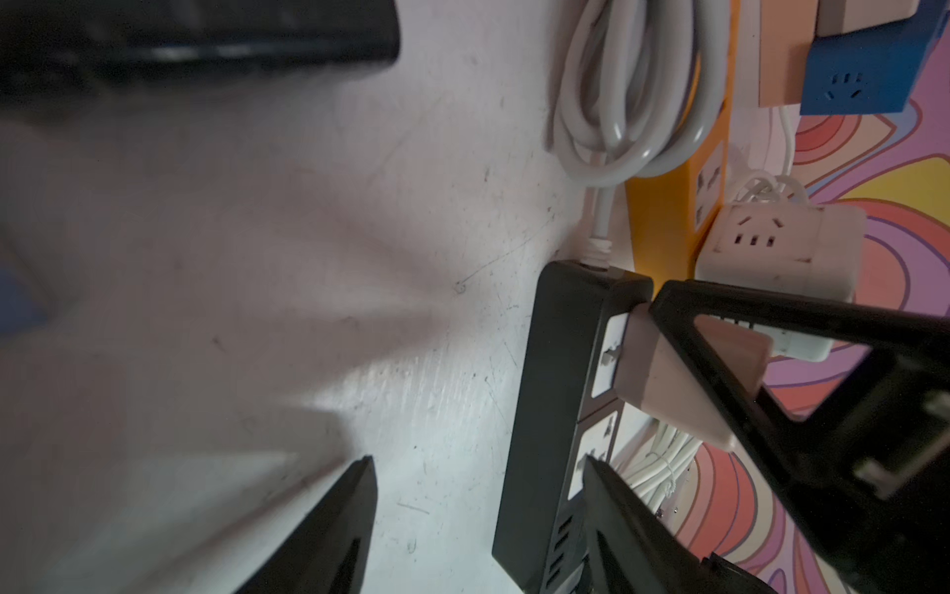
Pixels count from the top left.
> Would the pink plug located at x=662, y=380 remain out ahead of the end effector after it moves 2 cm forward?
yes
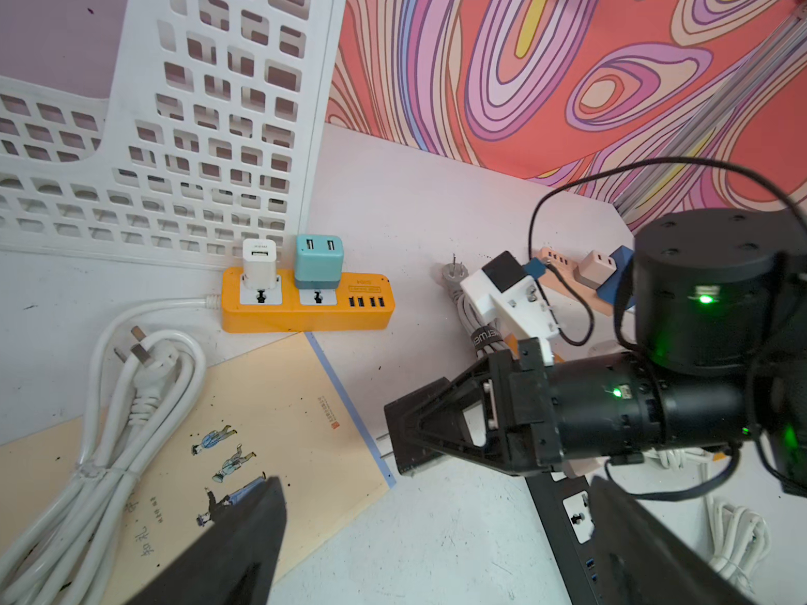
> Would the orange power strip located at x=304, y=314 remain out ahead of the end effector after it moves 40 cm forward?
no
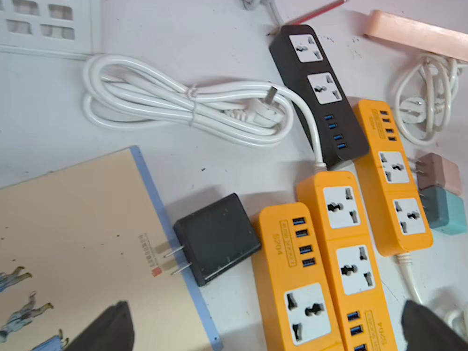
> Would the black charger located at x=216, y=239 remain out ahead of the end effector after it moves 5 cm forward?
yes
